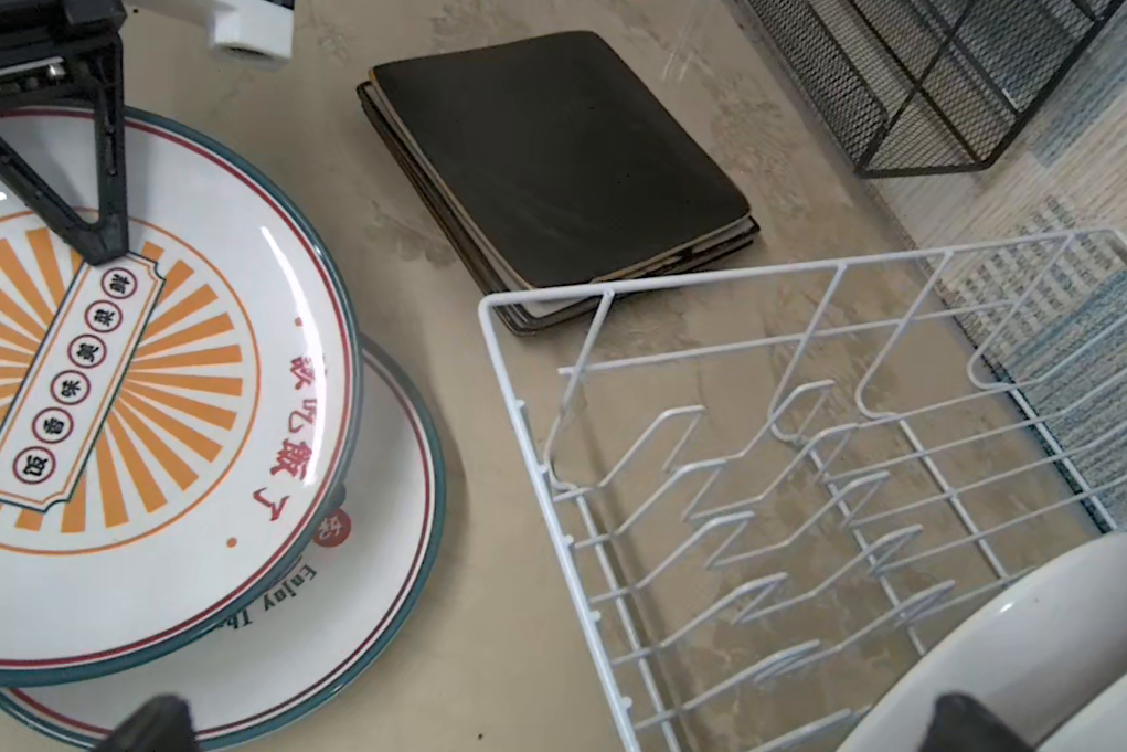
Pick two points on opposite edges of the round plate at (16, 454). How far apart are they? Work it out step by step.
Actual size ≈ 15.9 cm
Opposite edges: (17, 204), (25, 682)
Size in the image = √((25 - 17)² + (682 - 204)²) = 478 px
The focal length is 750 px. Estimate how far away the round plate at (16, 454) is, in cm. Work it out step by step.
Depth = focal length · actual size / size in the image = 750 · 15.9 / 478 = 24.9 cm
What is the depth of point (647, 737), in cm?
33.4
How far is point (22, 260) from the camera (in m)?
0.280
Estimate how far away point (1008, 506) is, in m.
0.478
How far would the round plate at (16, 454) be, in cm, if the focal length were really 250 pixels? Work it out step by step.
Depth = focal length · actual size / size in the image = 250 · 15.9 / 478 = 8.3 cm
